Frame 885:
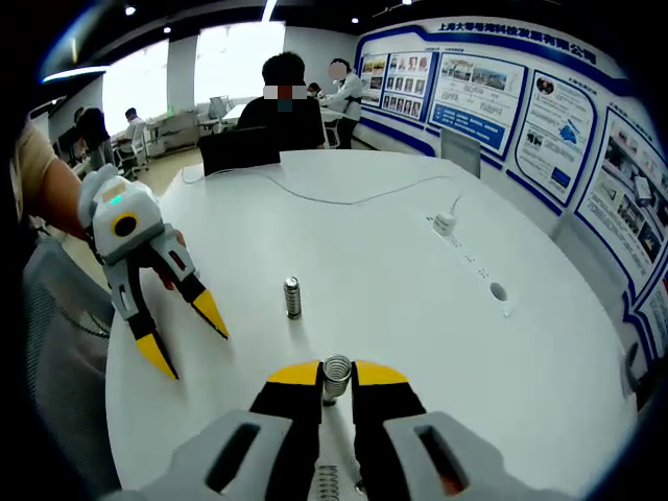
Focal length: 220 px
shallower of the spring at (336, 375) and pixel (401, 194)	spring at (336, 375)
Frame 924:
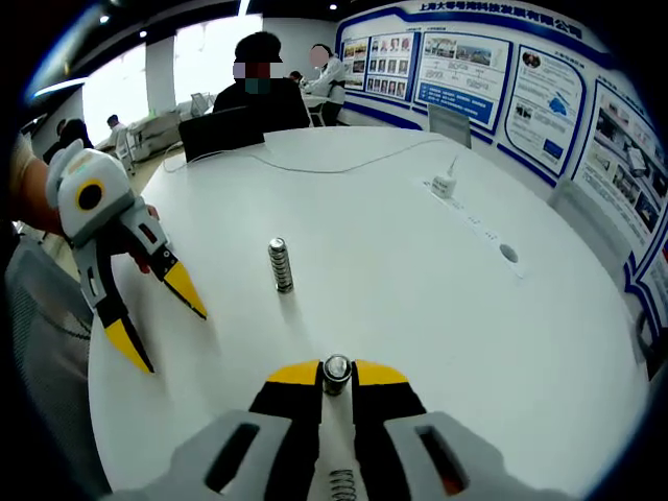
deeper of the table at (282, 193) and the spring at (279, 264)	table
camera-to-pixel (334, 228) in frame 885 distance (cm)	37.1
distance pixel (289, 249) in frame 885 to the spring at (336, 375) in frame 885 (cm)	23.2
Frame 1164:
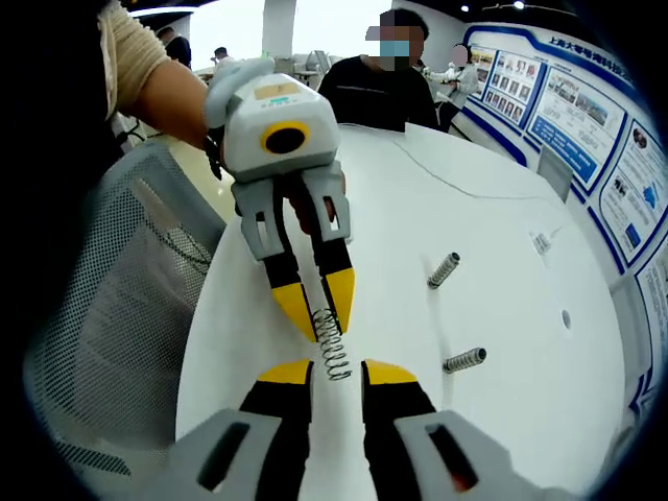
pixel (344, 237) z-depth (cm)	15.3
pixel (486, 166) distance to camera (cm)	51.7
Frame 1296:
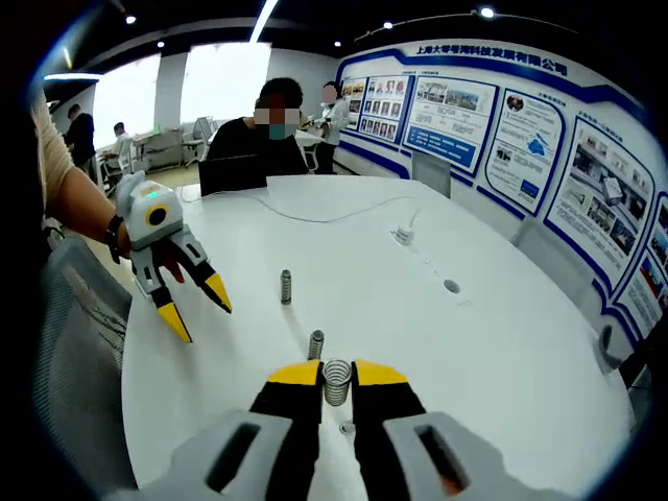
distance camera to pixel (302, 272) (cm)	37.9
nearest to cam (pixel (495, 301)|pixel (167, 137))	pixel (495, 301)
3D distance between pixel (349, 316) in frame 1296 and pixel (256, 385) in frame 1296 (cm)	16.5
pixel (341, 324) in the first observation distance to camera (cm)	23.9
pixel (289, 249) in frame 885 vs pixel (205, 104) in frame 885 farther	pixel (205, 104) in frame 885
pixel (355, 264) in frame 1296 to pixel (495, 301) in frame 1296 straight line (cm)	33.2
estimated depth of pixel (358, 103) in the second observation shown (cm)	306.2
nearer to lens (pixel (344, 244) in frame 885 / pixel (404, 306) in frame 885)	pixel (404, 306) in frame 885
